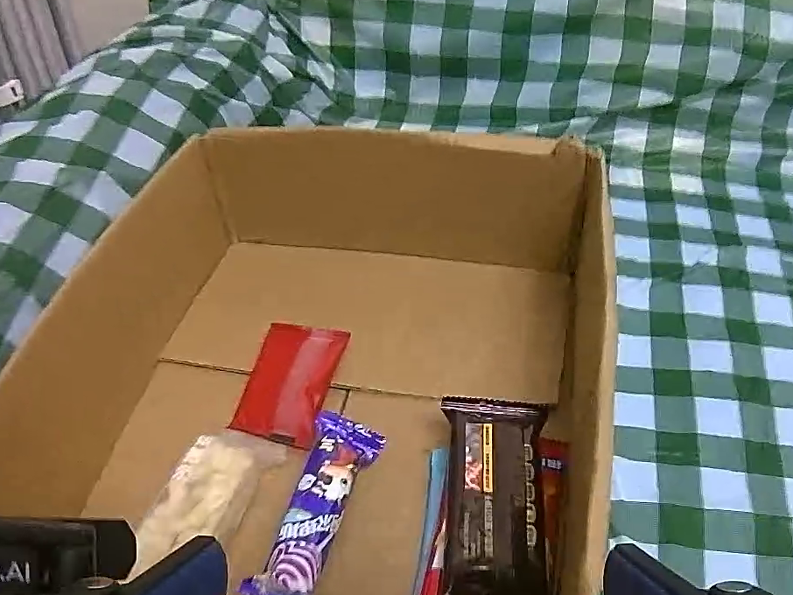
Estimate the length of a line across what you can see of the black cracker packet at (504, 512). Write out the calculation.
Actual span: about 4.4 cm
Endpoints: (447, 513), (542, 512)
Apparent span = sqrt((542 - 447)^2 + (513 - 512)^2) = 95 px
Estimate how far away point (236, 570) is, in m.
0.308
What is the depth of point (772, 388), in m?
0.401
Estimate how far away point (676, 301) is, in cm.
46.4
